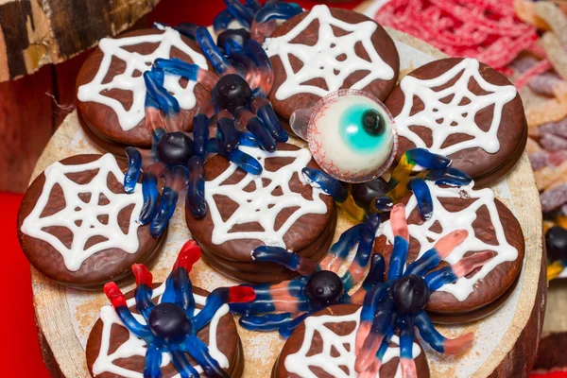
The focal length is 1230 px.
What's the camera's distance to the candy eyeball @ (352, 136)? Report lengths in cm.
56 centimetres or so.
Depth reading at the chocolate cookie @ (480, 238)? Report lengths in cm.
The depth is 57 centimetres.
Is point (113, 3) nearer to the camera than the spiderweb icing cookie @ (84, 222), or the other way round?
The spiderweb icing cookie @ (84, 222) is closer to the camera.
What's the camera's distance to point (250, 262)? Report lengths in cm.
About 57 centimetres from the camera.
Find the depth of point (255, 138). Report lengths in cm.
60 centimetres from the camera.
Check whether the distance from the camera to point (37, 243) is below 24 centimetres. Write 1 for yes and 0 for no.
0
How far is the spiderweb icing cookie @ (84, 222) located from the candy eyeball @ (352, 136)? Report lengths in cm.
About 13 centimetres.
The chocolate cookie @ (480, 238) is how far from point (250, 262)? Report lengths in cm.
Around 11 centimetres, point to point.
